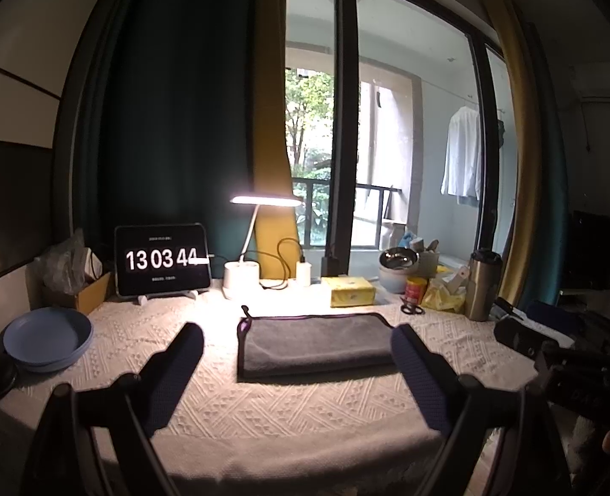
- i need the depth for the spot at <117, 235>
- 20.5 inches
- delta depth the spot at <513, 184> vs the spot at <336, 266>?
- 38.5 inches
- I'm trying to tell which is farther from the camera, the spot at <307, 460> or the spot at <441, 80>.
- the spot at <441, 80>
- How far off is the spot at <293, 479> from whoever took this picture?
- 7.2 inches
- Give the depth of the spot at <288, 322> relative to the camera.
- 20.2 inches
